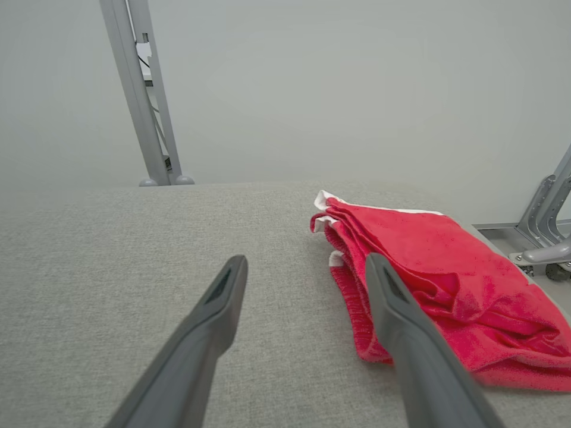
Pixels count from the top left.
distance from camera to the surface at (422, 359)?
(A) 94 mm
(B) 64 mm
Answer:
B
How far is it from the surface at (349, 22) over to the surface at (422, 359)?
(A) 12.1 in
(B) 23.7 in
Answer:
B
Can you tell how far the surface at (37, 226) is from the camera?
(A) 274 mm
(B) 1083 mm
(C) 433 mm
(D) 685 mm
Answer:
A
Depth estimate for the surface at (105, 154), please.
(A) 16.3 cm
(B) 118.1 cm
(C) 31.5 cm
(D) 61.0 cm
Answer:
D
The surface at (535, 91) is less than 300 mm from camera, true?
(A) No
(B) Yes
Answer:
A
